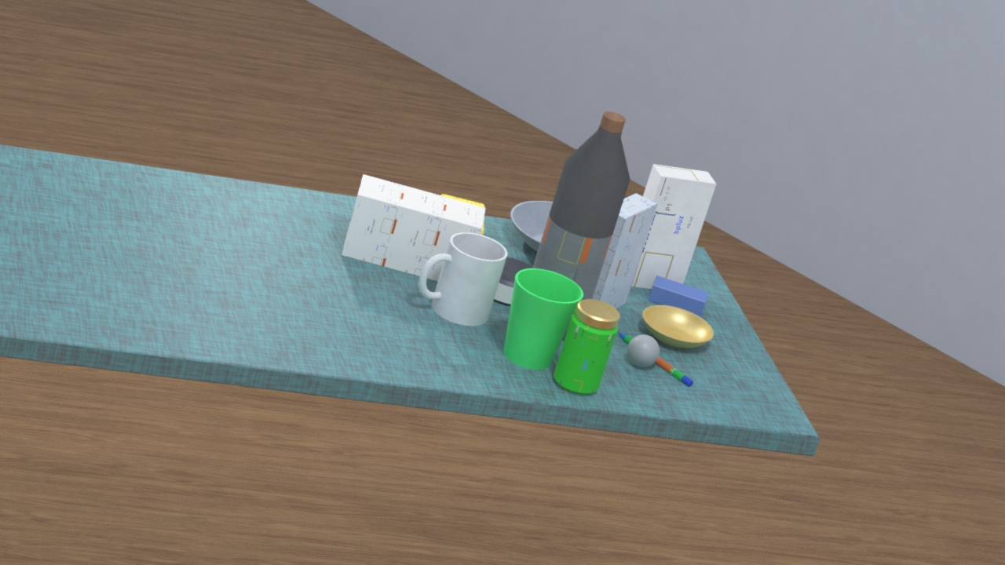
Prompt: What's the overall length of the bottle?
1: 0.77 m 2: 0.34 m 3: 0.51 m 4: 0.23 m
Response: 4

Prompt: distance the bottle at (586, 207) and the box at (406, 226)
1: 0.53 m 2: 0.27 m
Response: 2

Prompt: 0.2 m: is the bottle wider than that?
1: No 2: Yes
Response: 1

